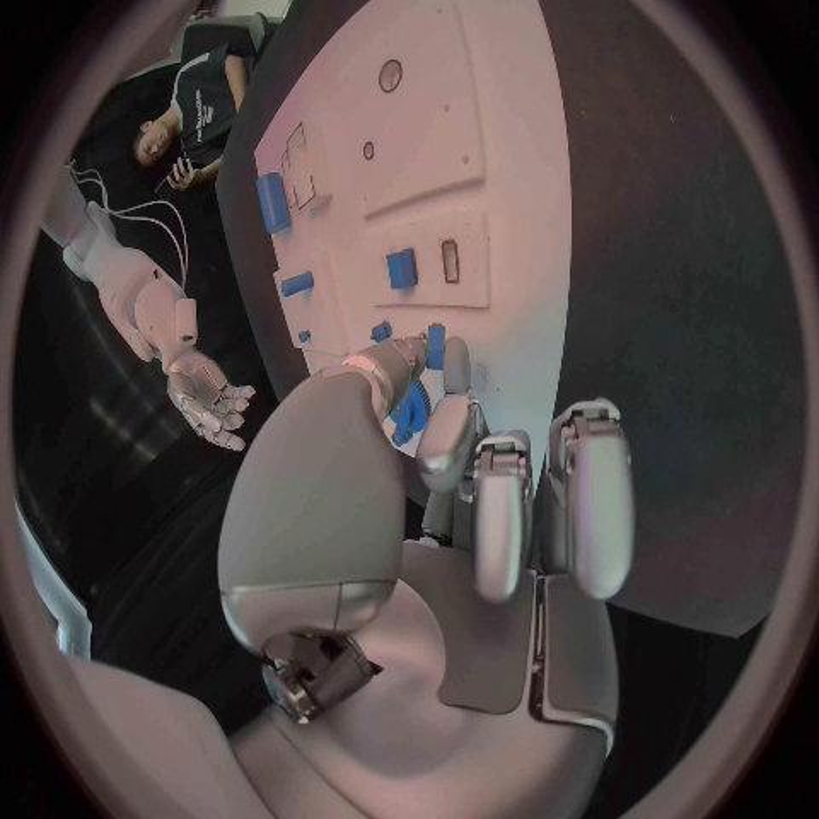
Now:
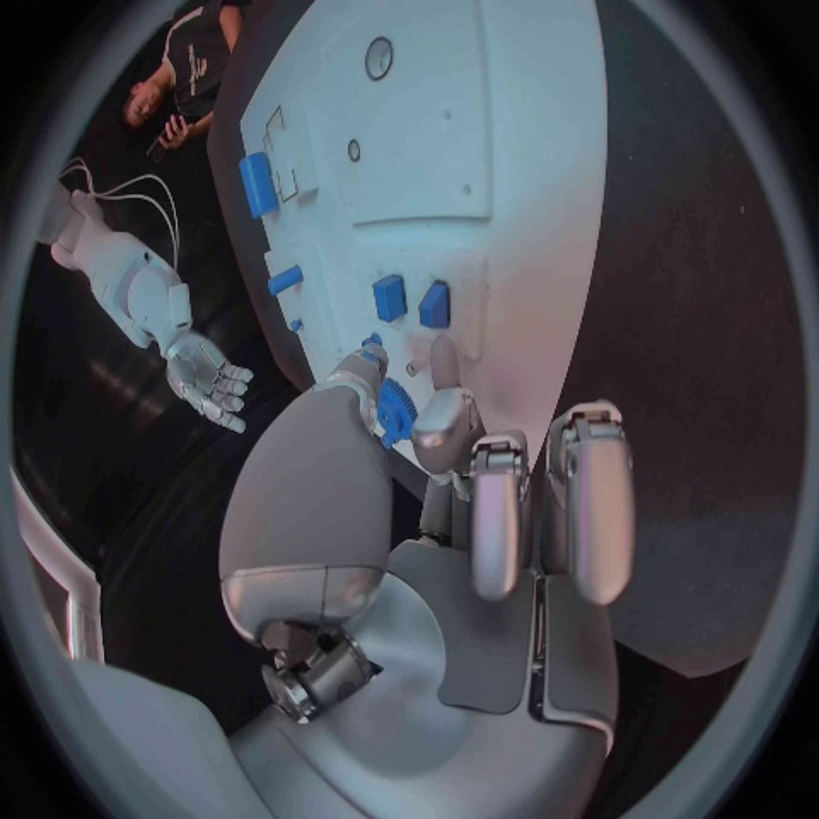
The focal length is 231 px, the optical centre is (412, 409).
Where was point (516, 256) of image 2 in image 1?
[509, 205]
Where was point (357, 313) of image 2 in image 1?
[367, 303]
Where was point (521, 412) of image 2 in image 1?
[533, 354]
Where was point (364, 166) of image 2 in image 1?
[377, 161]
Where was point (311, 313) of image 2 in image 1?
[319, 319]
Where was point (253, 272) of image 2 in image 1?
[258, 301]
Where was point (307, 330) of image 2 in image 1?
[315, 339]
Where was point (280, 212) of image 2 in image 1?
[292, 227]
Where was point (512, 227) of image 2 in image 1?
[504, 183]
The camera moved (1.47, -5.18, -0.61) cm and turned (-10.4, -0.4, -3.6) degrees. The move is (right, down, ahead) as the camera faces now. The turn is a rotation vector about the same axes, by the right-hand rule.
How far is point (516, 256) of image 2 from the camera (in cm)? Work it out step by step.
In image 1: (509, 205)
Lens distortion: too large to triangulate
Estimated depth ≈ 9.6 cm
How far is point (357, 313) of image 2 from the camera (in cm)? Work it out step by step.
In image 1: (367, 303)
Lens distortion: too large to triangulate
Estimated depth ≈ 21.0 cm
